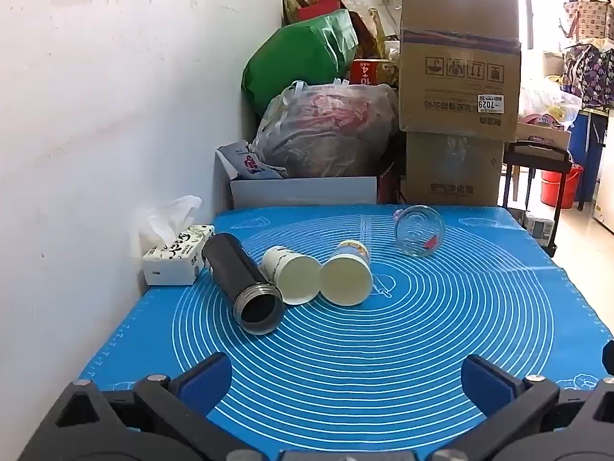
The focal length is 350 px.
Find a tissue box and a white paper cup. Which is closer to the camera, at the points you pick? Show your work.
Tissue box: at (177, 264), depth ≈ 50.4 cm
White paper cup: at (346, 274), depth ≈ 45.0 cm
Depths: 45.0 < 50.4
Closer: white paper cup
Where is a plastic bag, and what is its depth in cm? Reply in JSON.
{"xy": [335, 129], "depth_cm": 81.2}
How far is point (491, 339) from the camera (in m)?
0.40
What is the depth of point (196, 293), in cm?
50.5
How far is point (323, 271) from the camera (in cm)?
45.1
